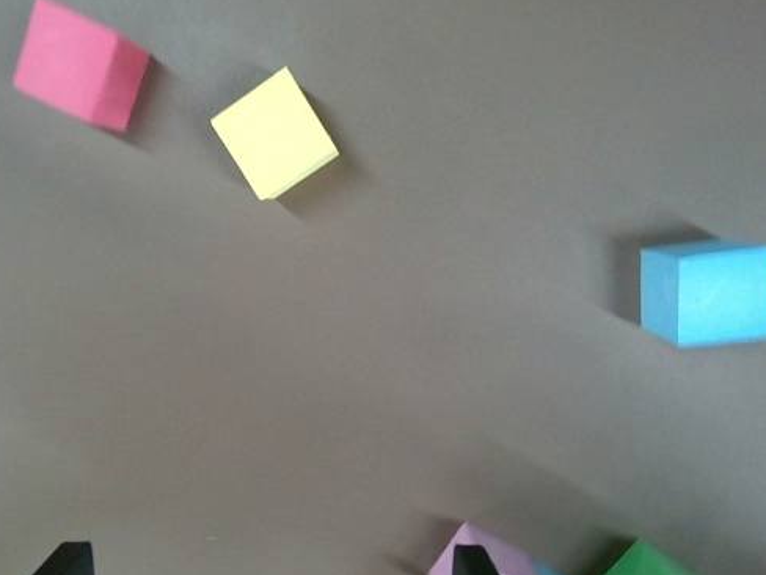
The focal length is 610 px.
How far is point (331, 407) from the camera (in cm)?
50.8
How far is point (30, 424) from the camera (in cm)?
53.7
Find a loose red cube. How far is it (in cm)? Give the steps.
Pixel: (82, 63)
Edges: (59, 110), (99, 25)
Apparent span = sqrt((99 - 59)^2 + (110 - 25)^2) = 94 px
Physical span ≈ 6.1 cm
Distance = focal length * physical span / apparent span = 610 * 6.1 / 94 = 39.6 cm
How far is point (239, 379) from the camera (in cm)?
50.9
